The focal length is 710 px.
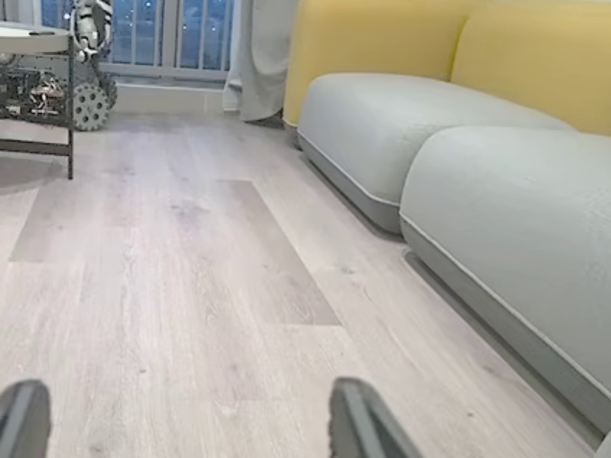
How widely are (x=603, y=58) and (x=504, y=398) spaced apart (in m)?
1.232

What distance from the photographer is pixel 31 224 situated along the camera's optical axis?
6.049 feet

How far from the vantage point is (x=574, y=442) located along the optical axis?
115.1cm

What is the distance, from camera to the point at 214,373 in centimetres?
121.3

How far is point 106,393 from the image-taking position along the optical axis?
3.614 feet

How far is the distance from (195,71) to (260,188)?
1737 millimetres

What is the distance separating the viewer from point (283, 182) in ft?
8.370

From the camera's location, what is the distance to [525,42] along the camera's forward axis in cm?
254.5

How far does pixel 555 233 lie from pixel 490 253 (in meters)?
0.190

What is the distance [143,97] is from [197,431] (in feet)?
9.655

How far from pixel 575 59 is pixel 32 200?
1.652 meters

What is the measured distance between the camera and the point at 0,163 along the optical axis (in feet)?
7.998

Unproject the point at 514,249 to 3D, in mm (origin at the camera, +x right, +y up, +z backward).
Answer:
(384, -41, -1386)

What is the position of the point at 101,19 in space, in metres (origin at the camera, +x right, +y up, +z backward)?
(-0.905, 0.927, -3.161)

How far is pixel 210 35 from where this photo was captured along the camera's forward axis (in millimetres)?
3926

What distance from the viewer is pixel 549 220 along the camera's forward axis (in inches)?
51.38

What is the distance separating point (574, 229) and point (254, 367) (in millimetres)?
583

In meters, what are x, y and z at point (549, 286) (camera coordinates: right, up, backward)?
(0.410, -0.101, -1.263)
